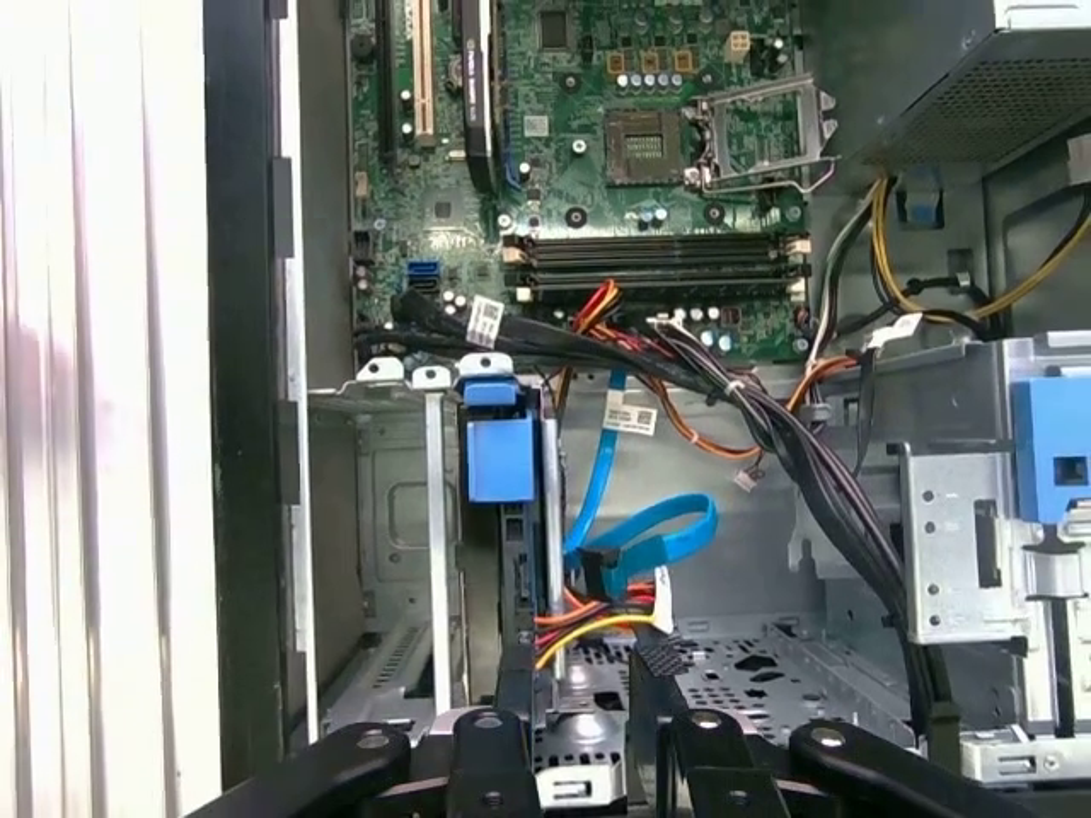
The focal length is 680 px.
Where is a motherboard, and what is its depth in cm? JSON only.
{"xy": [551, 149], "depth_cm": 36.7}
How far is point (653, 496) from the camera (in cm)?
37.7
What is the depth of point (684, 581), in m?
0.376
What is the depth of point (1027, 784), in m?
0.213
